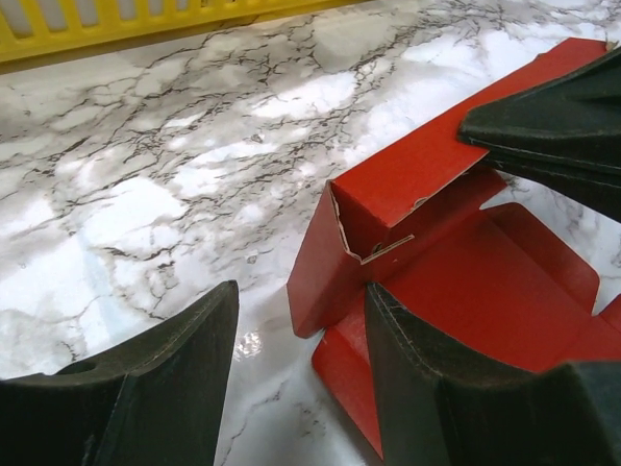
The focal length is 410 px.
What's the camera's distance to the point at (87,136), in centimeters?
19.6
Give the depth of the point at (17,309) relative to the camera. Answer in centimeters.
15.6
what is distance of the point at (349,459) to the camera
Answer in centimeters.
15.9
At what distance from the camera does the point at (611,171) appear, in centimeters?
12.1
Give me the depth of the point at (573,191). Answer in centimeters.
13.3
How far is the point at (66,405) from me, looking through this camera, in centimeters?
4.9
